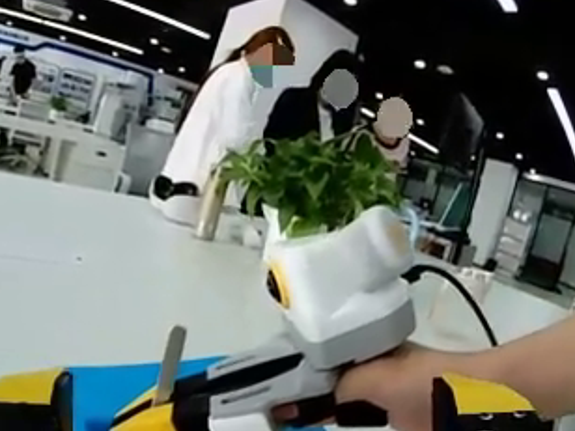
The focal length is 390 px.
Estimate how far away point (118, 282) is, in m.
0.53
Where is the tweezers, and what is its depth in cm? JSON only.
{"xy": [168, 364], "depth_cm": 20.4}
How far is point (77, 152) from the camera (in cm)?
255.5
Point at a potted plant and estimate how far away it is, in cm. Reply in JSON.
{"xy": [312, 185], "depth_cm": 72.8}
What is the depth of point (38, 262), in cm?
49.7
